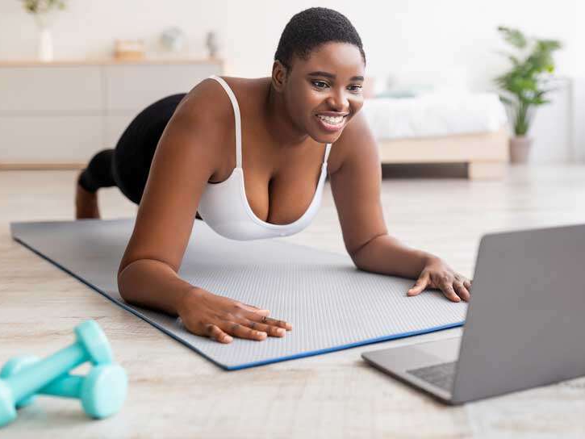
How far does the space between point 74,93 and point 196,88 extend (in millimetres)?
5003

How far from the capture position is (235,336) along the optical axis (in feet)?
4.10

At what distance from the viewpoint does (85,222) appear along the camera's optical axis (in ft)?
9.20

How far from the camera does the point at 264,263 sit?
2.00 m

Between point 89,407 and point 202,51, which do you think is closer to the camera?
point 89,407

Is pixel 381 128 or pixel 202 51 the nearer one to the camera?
pixel 381 128

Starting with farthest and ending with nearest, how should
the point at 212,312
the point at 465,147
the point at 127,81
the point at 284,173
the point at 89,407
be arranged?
1. the point at 127,81
2. the point at 465,147
3. the point at 284,173
4. the point at 212,312
5. the point at 89,407

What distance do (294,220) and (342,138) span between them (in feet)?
0.72

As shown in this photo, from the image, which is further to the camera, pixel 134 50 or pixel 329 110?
pixel 134 50

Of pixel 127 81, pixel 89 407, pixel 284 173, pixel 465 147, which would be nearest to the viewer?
pixel 89 407

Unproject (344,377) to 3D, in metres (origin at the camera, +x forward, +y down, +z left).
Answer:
(1.09, 0.23, -0.08)

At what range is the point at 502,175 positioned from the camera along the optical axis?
495cm

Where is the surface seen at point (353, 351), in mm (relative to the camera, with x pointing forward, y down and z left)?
(1214, 217, -100)

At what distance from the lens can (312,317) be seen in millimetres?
1397

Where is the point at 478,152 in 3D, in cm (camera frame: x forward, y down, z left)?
(497, -45, -125)

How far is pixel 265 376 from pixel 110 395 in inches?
10.0

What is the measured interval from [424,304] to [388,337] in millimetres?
244

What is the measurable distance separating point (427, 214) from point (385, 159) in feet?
6.44

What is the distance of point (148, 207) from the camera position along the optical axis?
4.74 feet

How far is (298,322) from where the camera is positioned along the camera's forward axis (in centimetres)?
136

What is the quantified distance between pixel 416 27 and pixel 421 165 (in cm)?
138

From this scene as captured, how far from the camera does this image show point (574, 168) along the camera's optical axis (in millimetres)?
5865

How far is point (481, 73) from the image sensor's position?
6634 mm
